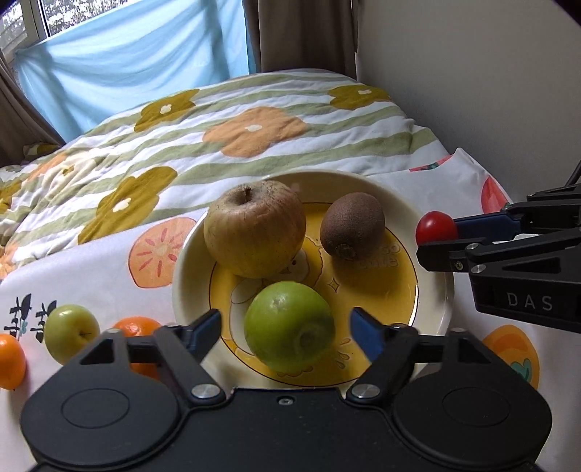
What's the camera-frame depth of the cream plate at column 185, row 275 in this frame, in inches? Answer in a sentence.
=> The distance from the camera to the cream plate at column 185, row 275 is 7.3in.
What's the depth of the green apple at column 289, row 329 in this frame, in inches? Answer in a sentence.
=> The distance from the camera to the green apple at column 289, row 329 is 5.0in.
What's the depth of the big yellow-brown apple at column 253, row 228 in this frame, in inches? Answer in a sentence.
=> The distance from the camera to the big yellow-brown apple at column 253, row 228 is 6.5in.
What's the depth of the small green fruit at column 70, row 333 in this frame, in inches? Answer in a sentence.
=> The distance from the camera to the small green fruit at column 70, row 333 is 5.9in.
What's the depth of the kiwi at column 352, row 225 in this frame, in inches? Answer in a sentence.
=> The distance from the camera to the kiwi at column 352, row 225 is 7.4in.
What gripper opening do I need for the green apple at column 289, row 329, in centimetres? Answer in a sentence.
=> Edge to edge, the green apple at column 289, row 329 spans 4.8cm.
